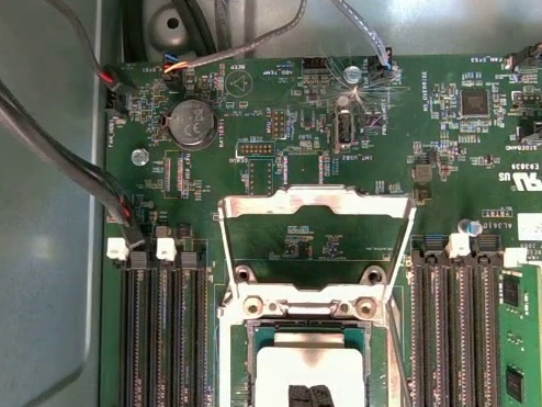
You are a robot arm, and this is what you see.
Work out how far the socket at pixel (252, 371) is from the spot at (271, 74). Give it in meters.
around 0.13 m
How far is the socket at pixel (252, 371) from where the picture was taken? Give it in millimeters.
around 182 mm
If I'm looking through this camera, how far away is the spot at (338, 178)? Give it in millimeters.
around 189 mm
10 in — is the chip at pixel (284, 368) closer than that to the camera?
yes
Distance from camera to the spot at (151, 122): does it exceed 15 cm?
yes
